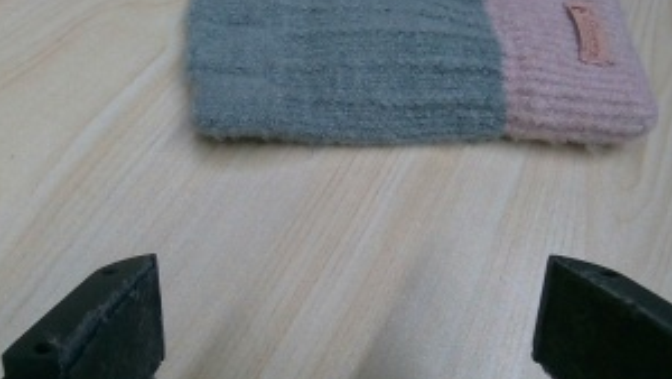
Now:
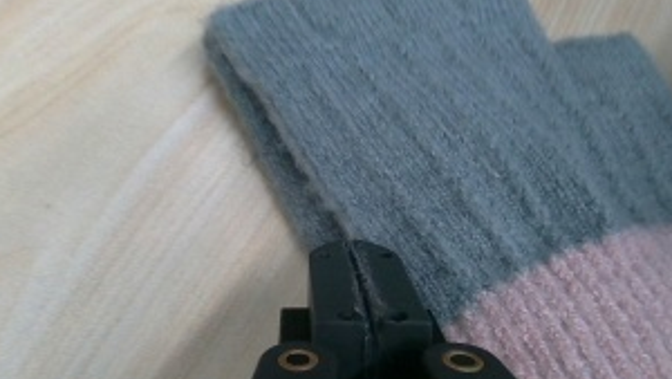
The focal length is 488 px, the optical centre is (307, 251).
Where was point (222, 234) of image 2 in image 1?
[164, 174]
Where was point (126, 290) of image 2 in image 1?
[78, 220]
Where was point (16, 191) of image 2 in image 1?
out of view
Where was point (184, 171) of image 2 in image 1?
[131, 126]
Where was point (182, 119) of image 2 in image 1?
[130, 87]
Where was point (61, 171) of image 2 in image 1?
[24, 129]
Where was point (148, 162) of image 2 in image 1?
[100, 120]
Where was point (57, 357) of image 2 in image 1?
[15, 275]
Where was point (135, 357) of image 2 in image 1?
[84, 273]
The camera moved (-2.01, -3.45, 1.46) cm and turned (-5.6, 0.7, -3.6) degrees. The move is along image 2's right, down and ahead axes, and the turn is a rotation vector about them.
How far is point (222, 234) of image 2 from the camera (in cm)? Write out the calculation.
Match in image 1: (164, 174)
Lens distortion: small
With the camera's turn undone = (164, 174) rotated by (5.6, -0.7, 3.6) degrees = (161, 115)
Shift in y = 115 - 234 = -119 px
Pixels from centre = 115 - 251 = -136 px
Depth = (focal length * move down - pixels from centre * move ahead) / shift = (488 * (-3.45) - (-136) * 1.46) / (-119) = (-1683.6 - (-198.56)) / (-119) = -1485.04 / (-119) = 12.5 cm
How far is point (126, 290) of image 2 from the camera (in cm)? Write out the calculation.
Match in image 1: (78, 220)
Lens distortion: small
With the camera's turn undone = (78, 220) rotated by (5.6, -0.7, 3.6) degrees = (72, 156)
Shift in y = 156 - 290 = -134 px
Pixels from centre = 156 - 251 = -95 px
Depth = (focal length * move down - pixels from centre * move ahead) / shift = (488 * (-3.45) - (-95) * 1.46) / (-134) = (-1683.6 - (-138.7)) / (-134) = -1544.9 / (-134) = 11.5 cm
